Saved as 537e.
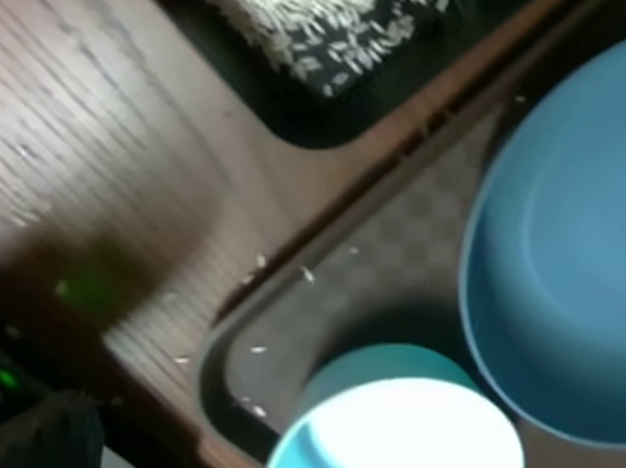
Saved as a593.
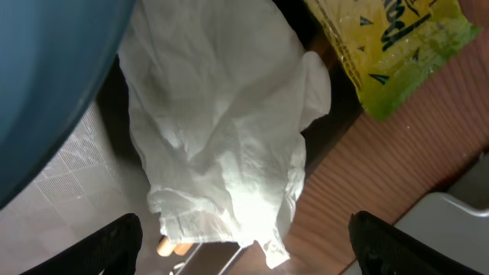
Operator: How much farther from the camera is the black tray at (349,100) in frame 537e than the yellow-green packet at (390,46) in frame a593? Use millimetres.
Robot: 170 mm
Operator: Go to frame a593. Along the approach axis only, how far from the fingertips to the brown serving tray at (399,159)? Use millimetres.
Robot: Roughly 71 mm
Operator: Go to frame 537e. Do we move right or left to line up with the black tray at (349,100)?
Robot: Left
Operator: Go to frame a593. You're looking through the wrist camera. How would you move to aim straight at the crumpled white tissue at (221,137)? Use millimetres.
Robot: Left by 8 mm, up by 34 mm
